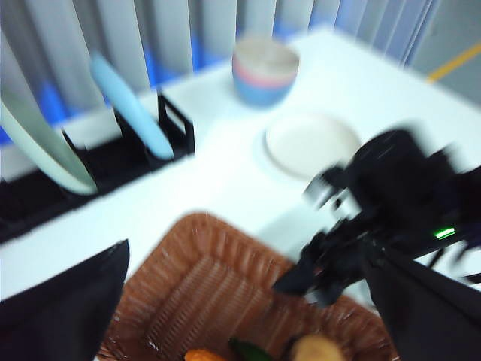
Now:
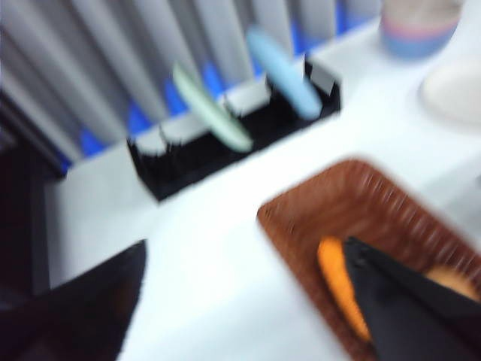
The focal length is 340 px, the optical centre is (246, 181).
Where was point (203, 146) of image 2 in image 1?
[32, 187]
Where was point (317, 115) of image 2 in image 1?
[169, 157]
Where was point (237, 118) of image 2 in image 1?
[80, 153]
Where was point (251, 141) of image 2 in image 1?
[95, 184]
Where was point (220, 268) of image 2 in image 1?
hidden
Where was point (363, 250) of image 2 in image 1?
on the gripper
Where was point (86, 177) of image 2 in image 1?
out of view
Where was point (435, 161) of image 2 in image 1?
[271, 208]
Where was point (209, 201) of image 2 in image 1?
[36, 254]
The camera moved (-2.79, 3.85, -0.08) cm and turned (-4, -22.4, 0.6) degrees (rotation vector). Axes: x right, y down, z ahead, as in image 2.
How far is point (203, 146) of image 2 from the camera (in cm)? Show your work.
Same point in image 1: (32, 187)
Lens distortion: small
Corrected for the turn = (32, 187) rotated by (4, 22.4, -0.6) degrees = (187, 165)
Shift in y = 165 − 146 = 19 px
Pixels from centre = 165 − 181 = -16 px
Depth = (focal length × move down − pixels from centre × move ahead) / shift = (340 × 3.85 − (-16) × (-0.08)) / 19 = (1309 − 1.28) / 19 = 1307.72 / 19 = 68.8 cm
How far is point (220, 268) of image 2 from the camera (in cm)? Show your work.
Same point in image 1: hidden, so can't triangulate
Depth by eye ≈ 52.7 cm
